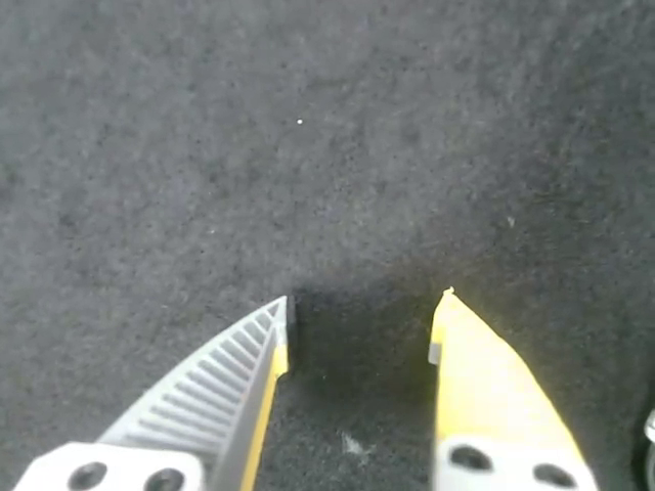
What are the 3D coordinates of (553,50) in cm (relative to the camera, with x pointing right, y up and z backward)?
(5.7, 4.5, -11.2)

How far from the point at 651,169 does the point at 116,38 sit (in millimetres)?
136

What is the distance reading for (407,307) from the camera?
126mm

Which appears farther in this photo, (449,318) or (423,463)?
(423,463)

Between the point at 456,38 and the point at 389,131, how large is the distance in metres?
0.026

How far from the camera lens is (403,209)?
12.0 cm

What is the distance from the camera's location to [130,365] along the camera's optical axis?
0.130m

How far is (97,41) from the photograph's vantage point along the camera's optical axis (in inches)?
4.33

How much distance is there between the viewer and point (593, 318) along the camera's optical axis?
0.420 feet

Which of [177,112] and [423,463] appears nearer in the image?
[177,112]

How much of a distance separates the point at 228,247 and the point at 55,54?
0.061 metres

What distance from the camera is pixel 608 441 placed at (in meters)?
0.137

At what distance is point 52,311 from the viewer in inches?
4.96

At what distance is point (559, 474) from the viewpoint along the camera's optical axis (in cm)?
7.0

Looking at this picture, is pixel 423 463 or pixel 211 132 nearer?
pixel 211 132

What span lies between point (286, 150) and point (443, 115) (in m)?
0.040

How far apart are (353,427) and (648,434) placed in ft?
0.286

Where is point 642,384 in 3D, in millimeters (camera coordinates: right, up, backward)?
(93, -41, -133)

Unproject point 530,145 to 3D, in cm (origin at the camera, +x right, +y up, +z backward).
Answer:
(5.4, 2.3, -11.7)

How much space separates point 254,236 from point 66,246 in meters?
0.049

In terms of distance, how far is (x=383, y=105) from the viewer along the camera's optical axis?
114mm
